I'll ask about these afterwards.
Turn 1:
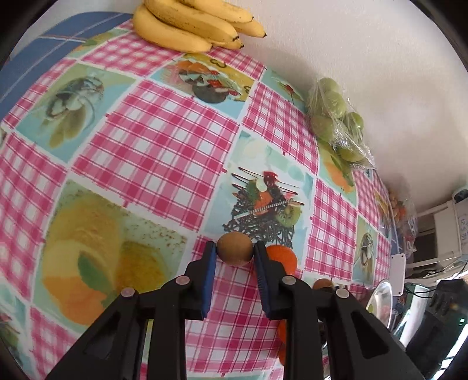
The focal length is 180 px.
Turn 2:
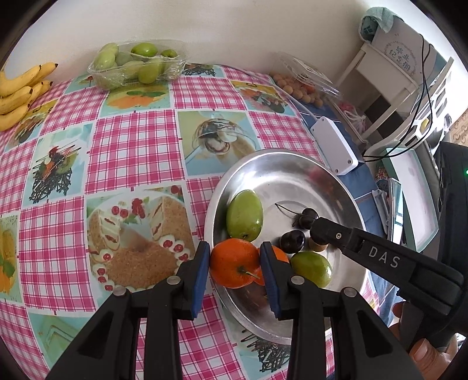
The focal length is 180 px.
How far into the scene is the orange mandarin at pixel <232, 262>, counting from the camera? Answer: 11.3 cm
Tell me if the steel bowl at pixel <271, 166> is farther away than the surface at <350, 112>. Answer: nope
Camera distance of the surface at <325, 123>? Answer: 29.7 cm
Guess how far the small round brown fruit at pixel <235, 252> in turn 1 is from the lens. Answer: 11.9 cm
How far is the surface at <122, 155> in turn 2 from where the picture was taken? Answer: 18.6 cm
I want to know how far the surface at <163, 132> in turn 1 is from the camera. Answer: 14.8 cm
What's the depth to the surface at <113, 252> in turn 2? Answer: 14.4 cm
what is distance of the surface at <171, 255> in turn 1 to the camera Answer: 12.7 cm
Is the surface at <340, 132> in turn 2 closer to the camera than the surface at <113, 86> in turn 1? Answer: nope
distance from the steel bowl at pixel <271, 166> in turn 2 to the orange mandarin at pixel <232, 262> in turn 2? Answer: 15.0 cm
